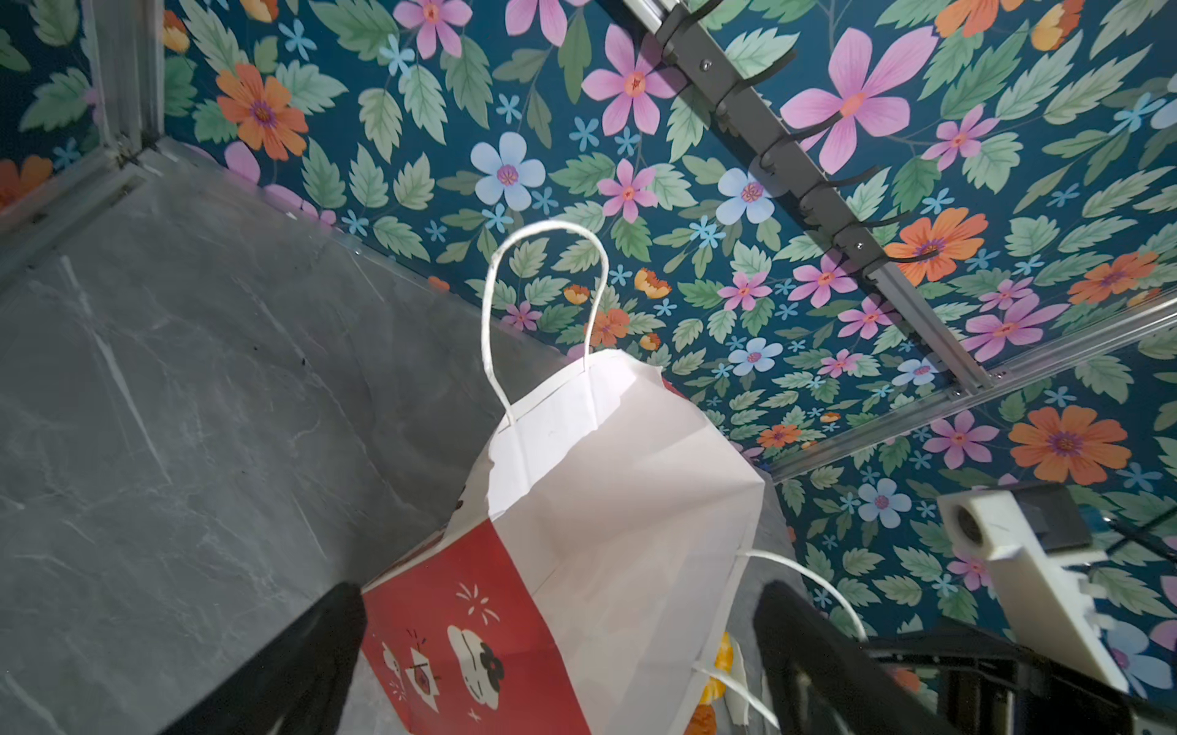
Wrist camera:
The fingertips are 13 inches off the table.
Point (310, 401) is 0 inches above the table.
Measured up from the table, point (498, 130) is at 8 inches.
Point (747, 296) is 10 inches above the table.
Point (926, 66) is 20 inches above the table.
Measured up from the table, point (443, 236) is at 2 inches.
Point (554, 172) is 8 inches above the table.
